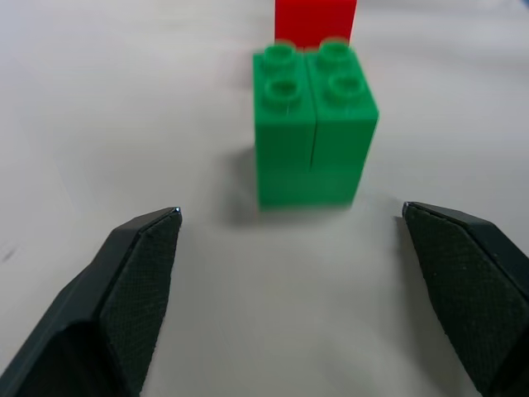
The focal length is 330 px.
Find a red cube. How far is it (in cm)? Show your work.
Pixel: (315, 21)
Edges: (274, 25), (352, 25)
Apparent span = 352 - 274 = 78 px
Real span ~ 3.0 cm
Distance = focal length * real span / apparent span = 330 * 3.0 / 78 = 12.7 cm
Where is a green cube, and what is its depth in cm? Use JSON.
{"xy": [309, 141], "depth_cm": 8.1}
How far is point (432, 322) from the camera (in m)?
0.081
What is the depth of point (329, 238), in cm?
9.6
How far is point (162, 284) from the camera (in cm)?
8.2
